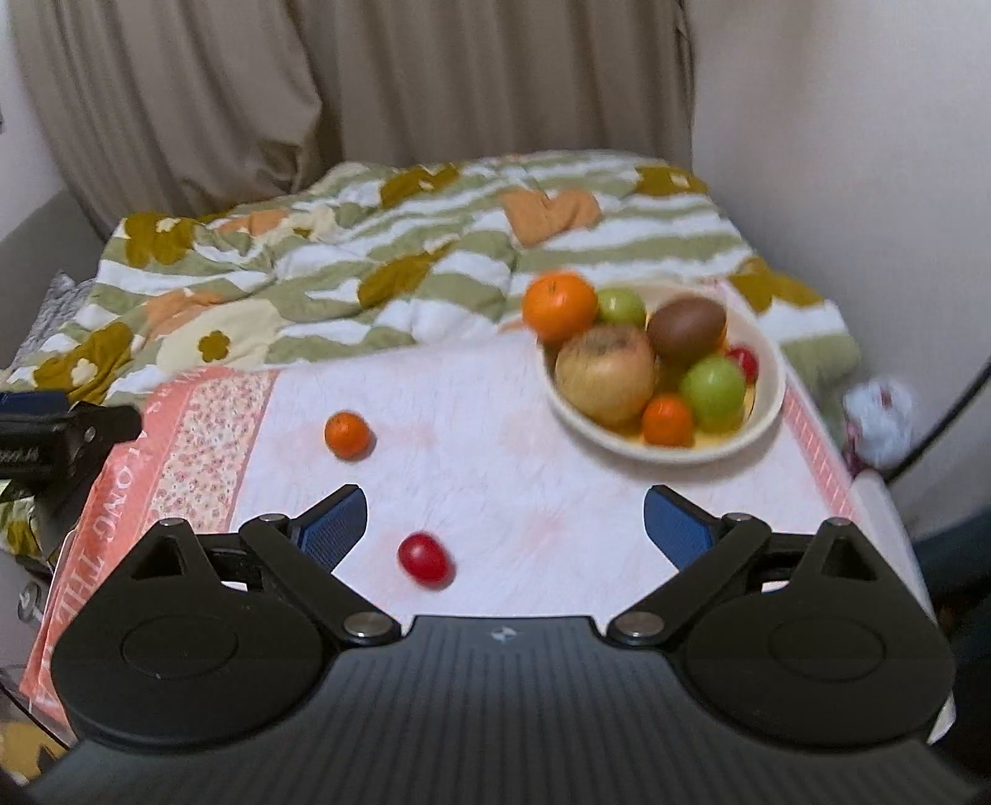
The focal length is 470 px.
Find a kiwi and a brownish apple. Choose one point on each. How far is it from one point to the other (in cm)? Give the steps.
Kiwi: at (686, 330), depth ≈ 30.2 cm
Brownish apple: at (606, 373), depth ≈ 29.6 cm
Gap across the image ≈ 6.7 cm
Depth gap = 30.2 − 29.6 = 0.6 cm
Straight-line distance = √(gap across the image² + depth gap²) = √(6.7² + 0.6²) = 6.7 cm
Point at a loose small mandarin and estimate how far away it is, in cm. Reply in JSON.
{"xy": [349, 435], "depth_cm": 33.4}
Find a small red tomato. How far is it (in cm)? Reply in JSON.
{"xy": [423, 558], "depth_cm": 26.1}
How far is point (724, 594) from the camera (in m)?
0.065
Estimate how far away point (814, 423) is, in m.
0.301
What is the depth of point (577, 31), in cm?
107.0
